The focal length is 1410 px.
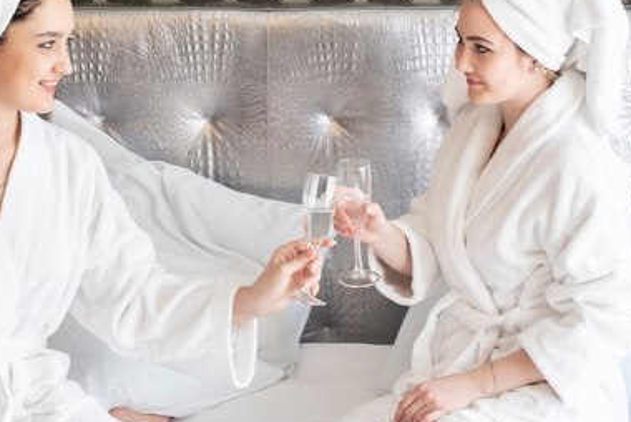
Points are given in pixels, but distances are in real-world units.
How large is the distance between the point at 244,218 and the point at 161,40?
1.56 feet

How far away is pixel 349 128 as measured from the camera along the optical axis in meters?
3.36

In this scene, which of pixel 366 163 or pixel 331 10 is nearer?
pixel 366 163

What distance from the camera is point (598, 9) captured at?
2491 mm

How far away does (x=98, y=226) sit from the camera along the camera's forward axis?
2.70 m

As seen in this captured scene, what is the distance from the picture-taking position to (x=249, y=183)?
3.36 metres

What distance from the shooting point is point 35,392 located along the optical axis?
8.40 feet

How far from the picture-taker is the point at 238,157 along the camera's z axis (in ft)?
11.0

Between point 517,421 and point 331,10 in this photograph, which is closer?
point 517,421

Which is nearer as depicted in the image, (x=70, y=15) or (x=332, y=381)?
(x=70, y=15)

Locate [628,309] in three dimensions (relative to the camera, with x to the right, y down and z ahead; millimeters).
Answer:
(551, 174, 2511)

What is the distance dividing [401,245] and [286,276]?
0.33m

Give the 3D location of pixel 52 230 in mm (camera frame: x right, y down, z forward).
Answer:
(-488, 35, 2607)

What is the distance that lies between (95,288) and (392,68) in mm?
1004

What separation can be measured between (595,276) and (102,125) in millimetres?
1339

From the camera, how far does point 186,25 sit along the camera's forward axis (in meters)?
3.32

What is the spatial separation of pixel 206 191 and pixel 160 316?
0.61 m

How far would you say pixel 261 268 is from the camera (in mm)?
3164

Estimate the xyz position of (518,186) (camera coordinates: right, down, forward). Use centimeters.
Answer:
(37, -4, 262)

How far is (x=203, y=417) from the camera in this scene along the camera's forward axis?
2986 millimetres

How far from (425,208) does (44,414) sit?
0.87 metres
